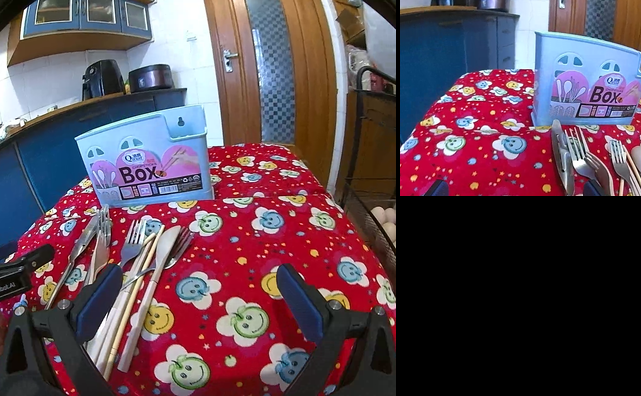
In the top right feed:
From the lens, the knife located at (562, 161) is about 164 millimetres away.
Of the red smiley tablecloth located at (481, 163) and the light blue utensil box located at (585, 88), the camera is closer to the red smiley tablecloth.
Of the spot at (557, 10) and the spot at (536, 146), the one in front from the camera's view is the spot at (536, 146).
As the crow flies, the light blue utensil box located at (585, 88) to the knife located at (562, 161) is 102 millimetres.
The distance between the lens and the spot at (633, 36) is 1094 millimetres.
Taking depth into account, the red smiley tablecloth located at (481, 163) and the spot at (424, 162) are 74 millimetres apart.
